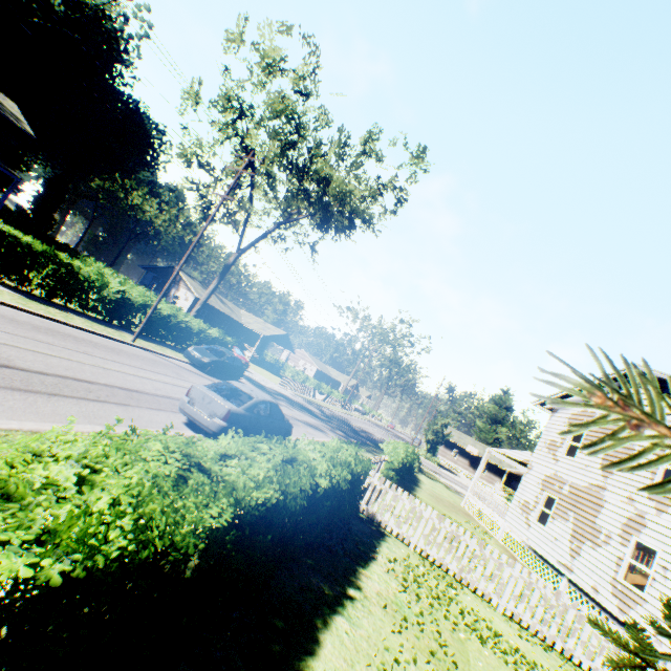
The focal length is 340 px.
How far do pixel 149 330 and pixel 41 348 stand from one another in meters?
12.0

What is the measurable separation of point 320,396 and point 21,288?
38.2 meters

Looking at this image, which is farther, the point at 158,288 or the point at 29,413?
the point at 158,288

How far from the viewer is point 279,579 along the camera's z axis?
527cm

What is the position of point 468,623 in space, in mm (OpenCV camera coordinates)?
(2843, 6169, 7191)

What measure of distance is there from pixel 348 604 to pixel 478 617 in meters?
4.08

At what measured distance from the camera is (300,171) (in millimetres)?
24516

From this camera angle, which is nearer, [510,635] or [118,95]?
[510,635]

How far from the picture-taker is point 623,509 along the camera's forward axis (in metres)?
12.6

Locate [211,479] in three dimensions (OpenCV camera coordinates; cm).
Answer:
(-139, 161, 375)

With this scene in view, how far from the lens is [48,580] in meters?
1.88

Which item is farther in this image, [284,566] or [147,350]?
[147,350]

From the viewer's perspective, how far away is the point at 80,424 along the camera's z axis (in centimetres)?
664

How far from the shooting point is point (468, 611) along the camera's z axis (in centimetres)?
763

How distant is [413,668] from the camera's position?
4.94 meters

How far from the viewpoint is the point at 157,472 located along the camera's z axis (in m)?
2.49

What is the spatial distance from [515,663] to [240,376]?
2008 cm

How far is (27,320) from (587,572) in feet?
72.6

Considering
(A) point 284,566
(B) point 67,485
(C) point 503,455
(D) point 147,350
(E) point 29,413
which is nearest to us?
(B) point 67,485

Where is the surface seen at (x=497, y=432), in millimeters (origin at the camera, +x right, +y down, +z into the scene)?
(33586, 20108, 69562)

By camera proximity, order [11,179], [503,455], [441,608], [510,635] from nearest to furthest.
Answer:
1. [441,608]
2. [510,635]
3. [503,455]
4. [11,179]

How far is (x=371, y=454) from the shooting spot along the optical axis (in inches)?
918

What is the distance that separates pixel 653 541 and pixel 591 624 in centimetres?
1211
